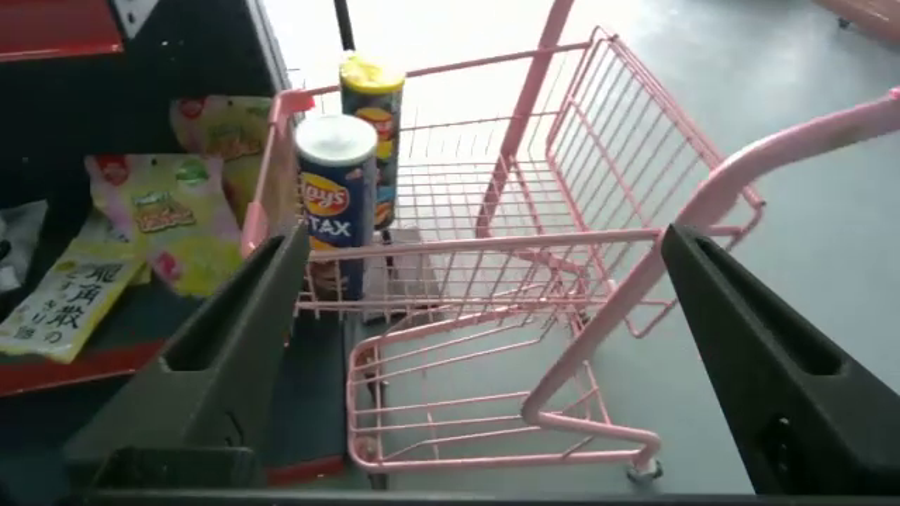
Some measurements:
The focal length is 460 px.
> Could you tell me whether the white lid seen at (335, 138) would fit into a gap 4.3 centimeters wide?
no
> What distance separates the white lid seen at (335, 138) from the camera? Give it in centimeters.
It's about 38.0 centimeters away.
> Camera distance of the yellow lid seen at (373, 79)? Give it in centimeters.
Roughly 45.9 centimeters from the viewpoint.
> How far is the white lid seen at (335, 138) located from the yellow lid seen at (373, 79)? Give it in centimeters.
That's roughly 11.3 centimeters.
